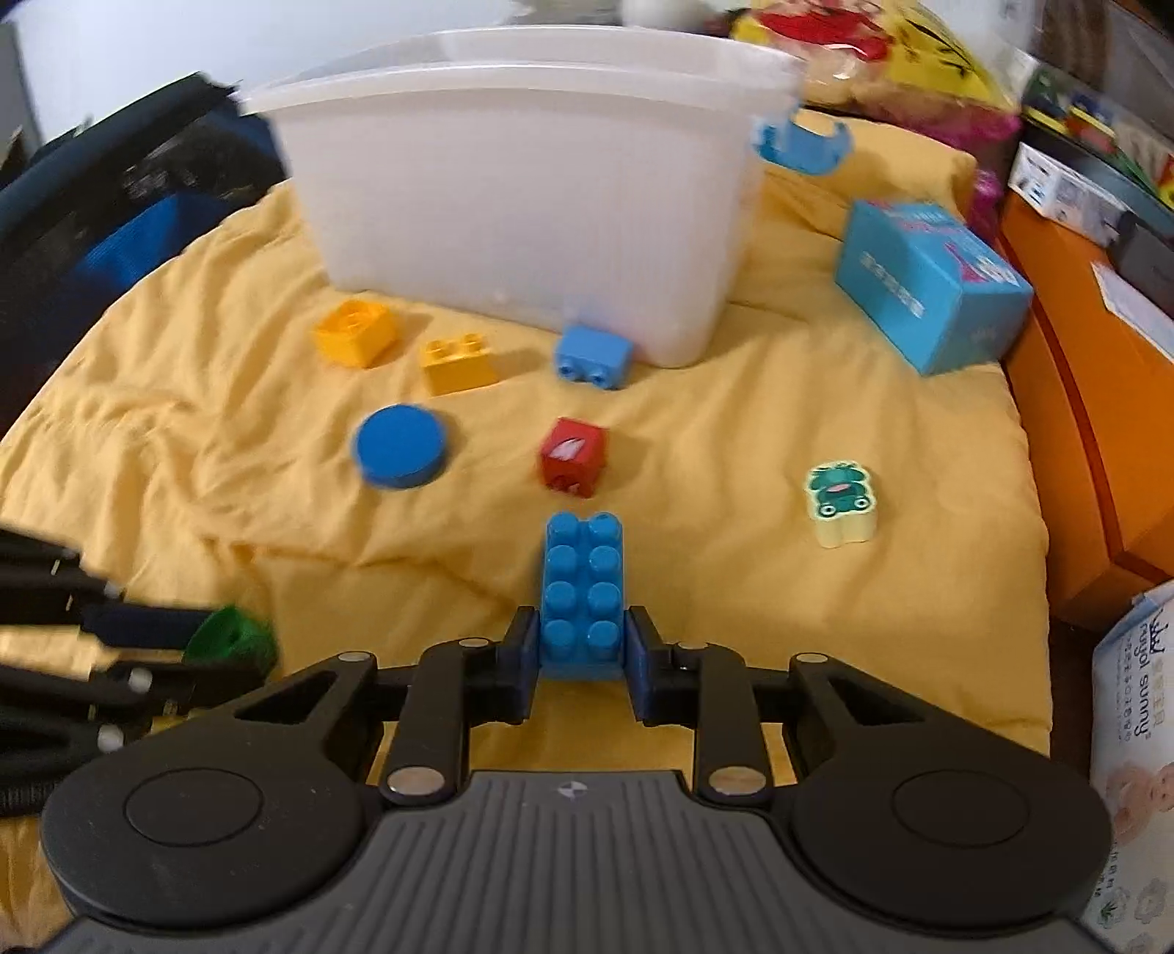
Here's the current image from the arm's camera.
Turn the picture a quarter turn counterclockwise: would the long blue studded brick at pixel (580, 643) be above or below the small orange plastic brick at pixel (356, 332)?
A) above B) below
A

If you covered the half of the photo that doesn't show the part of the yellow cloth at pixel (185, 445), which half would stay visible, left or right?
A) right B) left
B

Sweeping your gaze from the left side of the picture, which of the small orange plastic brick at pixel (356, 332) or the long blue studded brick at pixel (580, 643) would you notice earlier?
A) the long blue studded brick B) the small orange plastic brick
B

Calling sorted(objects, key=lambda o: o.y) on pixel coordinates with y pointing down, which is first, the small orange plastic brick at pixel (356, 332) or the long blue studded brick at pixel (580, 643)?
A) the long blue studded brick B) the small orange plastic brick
B

